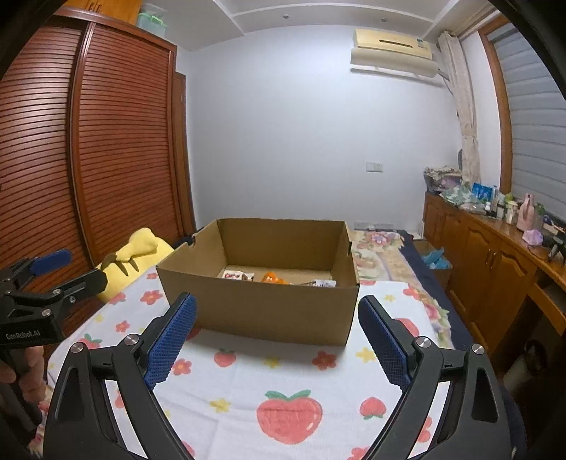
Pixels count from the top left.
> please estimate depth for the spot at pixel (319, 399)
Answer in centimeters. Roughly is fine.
Around 22 cm.
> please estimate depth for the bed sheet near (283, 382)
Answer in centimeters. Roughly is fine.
Around 25 cm.
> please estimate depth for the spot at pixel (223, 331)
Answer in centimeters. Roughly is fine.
Around 34 cm.
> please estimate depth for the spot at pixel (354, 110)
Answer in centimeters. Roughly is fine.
Around 173 cm.
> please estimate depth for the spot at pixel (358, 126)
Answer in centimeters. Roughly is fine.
Around 179 cm.
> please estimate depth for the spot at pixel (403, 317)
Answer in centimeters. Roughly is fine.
Around 33 cm.
